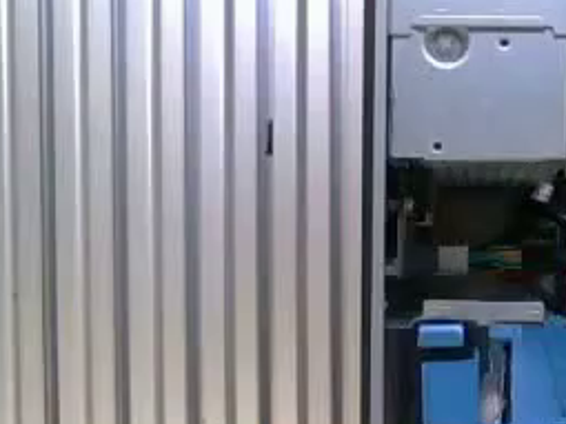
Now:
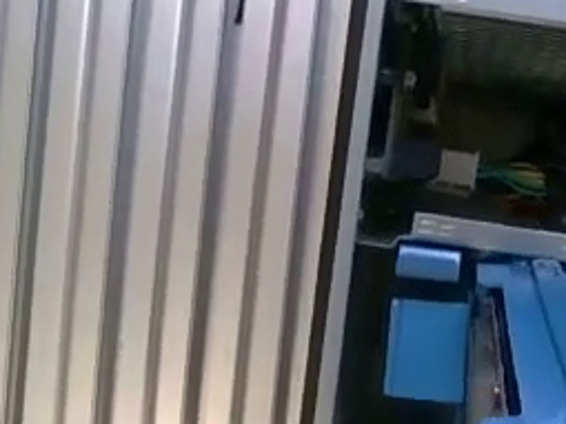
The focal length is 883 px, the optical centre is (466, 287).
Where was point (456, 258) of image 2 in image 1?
[459, 329]
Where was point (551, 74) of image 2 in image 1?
[515, 177]
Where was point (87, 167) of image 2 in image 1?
[163, 284]
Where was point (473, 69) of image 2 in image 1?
[456, 180]
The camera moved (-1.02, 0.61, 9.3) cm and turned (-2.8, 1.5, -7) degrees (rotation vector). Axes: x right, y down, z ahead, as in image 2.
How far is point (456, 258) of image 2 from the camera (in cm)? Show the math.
In image 1: (459, 329)
Lens distortion: small
Corrected for the turn = (459, 329) rotated by (2.8, -1.5, 7) degrees = (434, 283)
Disparity in y = 283 - 258 = 25 px
Pixels from centre = 283 - 287 = -4 px
Depth = (focal length * move down - pixels from centre * move ahead) / disparity = (883 * 0.61 - (-4) * 9.3) / 25 = (538.63 - (-37.2)) / 25 = 575.83 / 25 = 23.0 cm
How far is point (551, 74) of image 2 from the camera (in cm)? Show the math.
In image 1: (515, 177)
Lens distortion: small
Corrected for the turn = (515, 177) rotated by (2.8, -1.5, 7) degrees = (508, 139)
Disparity in y = 139 - 74 = 65 px
Pixels from centre = 139 - 287 = -148 px
Depth = (focal length * move down - pixels from centre * move ahead) / disparity = (883 * 0.61 - (-148) * 9.3) / 65 = (538.63 - (-1376.4)) / 65 = 1915.03 / 65 = 29.5 cm
